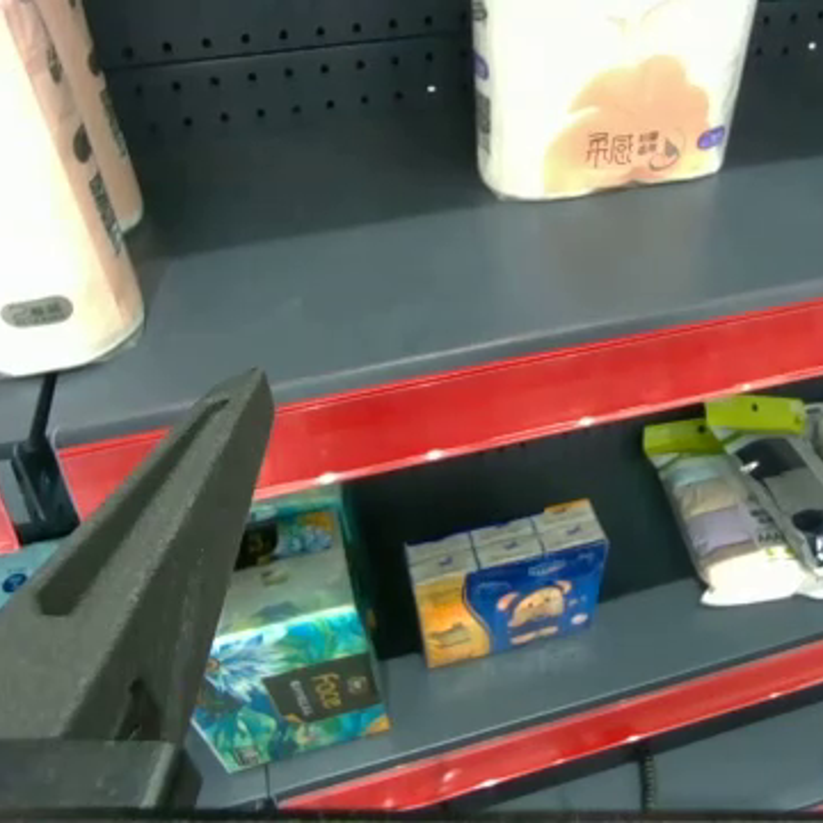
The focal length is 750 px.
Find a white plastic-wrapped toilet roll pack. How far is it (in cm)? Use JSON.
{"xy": [606, 72], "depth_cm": 40.9}
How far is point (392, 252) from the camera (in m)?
0.415
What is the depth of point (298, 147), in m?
0.523
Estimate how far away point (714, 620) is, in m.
0.708
